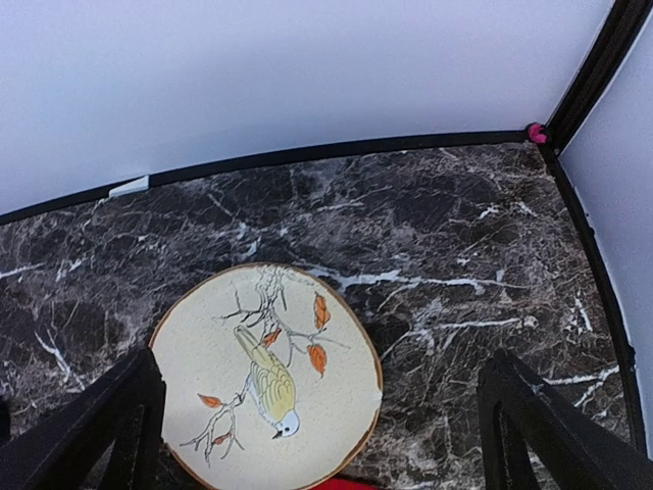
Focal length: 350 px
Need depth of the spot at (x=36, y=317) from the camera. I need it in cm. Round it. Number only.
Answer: 32
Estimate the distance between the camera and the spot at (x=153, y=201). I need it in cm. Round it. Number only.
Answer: 37
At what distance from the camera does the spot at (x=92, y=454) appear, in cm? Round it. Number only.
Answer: 5
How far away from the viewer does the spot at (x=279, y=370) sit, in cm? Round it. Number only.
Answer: 28
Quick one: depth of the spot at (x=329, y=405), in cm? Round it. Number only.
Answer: 26
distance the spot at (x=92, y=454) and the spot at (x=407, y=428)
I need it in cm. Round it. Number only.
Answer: 27
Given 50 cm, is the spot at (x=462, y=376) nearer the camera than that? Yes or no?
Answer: Yes
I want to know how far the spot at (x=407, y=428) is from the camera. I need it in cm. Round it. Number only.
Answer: 26
